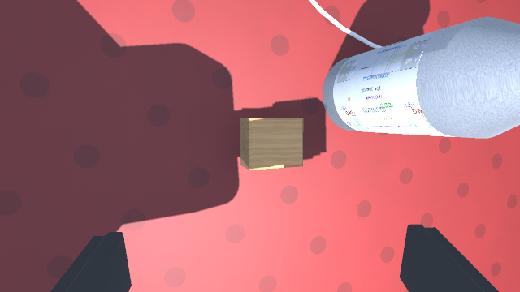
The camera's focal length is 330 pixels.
| shift to point the gripper at the bottle | Right: 0.08 m / up: 0.06 m |
| pixel column 384, row 199 left-right relation to gripper | Right |
| jaw tip to the block distance | 0.10 m |
